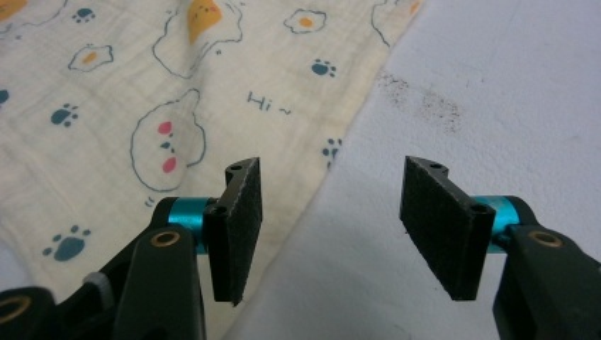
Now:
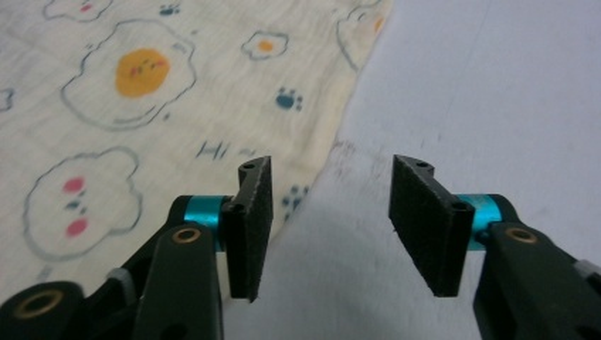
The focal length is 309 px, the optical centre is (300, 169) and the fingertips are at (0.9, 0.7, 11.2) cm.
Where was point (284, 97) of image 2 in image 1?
[319, 65]
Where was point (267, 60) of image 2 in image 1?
[306, 34]
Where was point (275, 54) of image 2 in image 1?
[314, 29]
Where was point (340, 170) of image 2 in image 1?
[396, 100]
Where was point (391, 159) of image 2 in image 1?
[441, 93]
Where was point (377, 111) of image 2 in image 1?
[425, 60]
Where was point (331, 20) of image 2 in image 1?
[368, 3]
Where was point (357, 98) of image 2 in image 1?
[405, 52]
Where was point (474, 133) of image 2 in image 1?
[515, 78]
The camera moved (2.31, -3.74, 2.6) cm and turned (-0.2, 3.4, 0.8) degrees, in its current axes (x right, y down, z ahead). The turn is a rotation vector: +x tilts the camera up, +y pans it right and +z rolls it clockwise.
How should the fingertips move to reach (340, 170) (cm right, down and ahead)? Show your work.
In image 1: (396, 100)
Lens distortion: small
With the camera's turn undone = (396, 100) rotated by (0.2, -3.4, -0.8) degrees = (375, 99)
Disparity in y = 99 − 170 = -71 px
Pixels from centre = 99 − 169 = -70 px
Depth = (focal length × move down − pixels from centre × move ahead) ÷ disparity = (309 × (-3.74) − (-70) × 2.6) ÷ (-71) = (-1155.66 − (-182)) ÷ (-71) = -973.66 ÷ (-71) = 13.7 cm
Right of the camera = (x − centre x) × depth ÷ focal length = (340 − 300) × 13.7 ÷ 309 = 1.8 cm
Down from the camera = (y − centre y) × depth ÷ focal length = (170 − 169) × 13.7 ÷ 309 = 0.0 cm
From the fingertips = (right, down, depth) − fingertips = (1.8, 0.0, 13.7) − (0.9, 0.7, 11.2) = (0.9, -0.7, 2.5) cm
Between the fingers? no
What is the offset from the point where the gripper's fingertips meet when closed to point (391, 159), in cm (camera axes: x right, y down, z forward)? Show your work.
In image 1: (441, 93)
Lens distortion: small
With the camera's turn undone = (441, 93) rotated by (0.2, -3.4, -0.8) degrees = (418, 92)
Disparity in y = 92 − 159 = -67 px
Pixels from centre = 92 − 169 = -77 px
Depth = (focal length × move down − pixels from centre × move ahead) ÷ disparity = (309 × (-3.74) − (-77) × 2.6) ÷ (-67) = (-1155.66 − (-200.2)) ÷ (-67) = -955.46 ÷ (-67) = 14.3 cm
Right of the camera = (x − centre x) × depth ÷ focal length = (391 − 300) × 14.3 ÷ 309 = 4.2 cm
Down from the camera = (y − centre y) × depth ÷ focal length = (159 − 169) × 14.3 ÷ 309 = -0.5 cm
From the fingertips = (right, down, depth) − fingertips = (4.2, -0.5, 14.3) − (0.9, 0.7, 11.2) = (3.3, -1.2, 3.1) cm
Between the fingers? no
